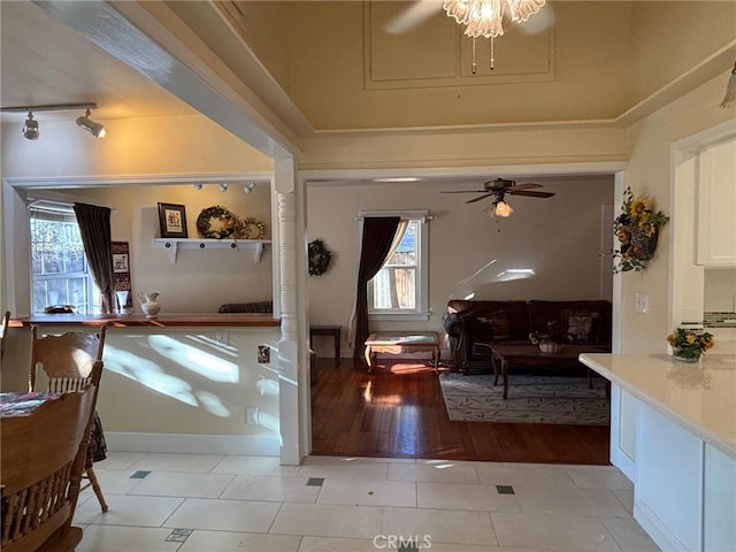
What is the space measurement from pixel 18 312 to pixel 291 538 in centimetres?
281

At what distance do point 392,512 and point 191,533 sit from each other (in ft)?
3.67

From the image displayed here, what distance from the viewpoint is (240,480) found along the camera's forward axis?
2.84 meters

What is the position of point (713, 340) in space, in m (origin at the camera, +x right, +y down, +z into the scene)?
(1.91, 0.36, 2.34)

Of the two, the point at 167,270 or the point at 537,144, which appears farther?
the point at 167,270

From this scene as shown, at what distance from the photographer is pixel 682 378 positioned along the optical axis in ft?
6.32

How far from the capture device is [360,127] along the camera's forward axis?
298 centimetres

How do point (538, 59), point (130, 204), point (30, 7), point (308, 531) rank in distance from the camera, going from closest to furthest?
point (30, 7) → point (308, 531) → point (538, 59) → point (130, 204)

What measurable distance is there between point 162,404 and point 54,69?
92.2 inches

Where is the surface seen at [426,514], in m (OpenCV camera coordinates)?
(0.33, 1.38, 2.44)

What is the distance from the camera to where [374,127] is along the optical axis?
2965mm

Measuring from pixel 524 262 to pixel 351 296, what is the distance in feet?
8.79

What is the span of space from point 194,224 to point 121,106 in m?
2.84

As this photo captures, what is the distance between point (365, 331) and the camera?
6.41 m

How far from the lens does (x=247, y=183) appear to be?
10.6 feet

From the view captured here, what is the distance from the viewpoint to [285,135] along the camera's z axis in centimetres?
267

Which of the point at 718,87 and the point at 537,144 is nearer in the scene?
the point at 718,87

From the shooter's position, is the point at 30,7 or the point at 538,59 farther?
the point at 538,59

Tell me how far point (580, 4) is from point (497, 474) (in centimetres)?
319

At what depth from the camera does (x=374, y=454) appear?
3211 mm

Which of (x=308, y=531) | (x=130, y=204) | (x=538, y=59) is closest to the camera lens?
(x=308, y=531)

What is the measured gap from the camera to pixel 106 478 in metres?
2.86

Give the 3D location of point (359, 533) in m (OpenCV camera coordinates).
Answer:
(-0.05, 1.39, 2.28)
